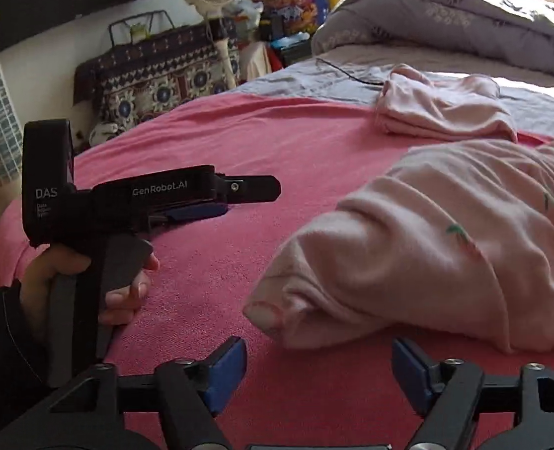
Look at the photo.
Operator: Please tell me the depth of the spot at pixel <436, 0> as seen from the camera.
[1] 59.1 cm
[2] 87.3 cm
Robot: 2
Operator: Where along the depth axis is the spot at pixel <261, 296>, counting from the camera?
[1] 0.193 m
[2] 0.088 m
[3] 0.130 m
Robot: 1
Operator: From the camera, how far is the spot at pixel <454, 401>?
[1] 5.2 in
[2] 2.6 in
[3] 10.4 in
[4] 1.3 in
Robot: 2
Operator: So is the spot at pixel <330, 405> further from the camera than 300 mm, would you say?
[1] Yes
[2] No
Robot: 2
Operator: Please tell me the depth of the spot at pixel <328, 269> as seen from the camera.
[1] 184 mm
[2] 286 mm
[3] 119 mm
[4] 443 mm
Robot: 1
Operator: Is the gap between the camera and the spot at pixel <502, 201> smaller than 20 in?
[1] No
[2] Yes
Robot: 2
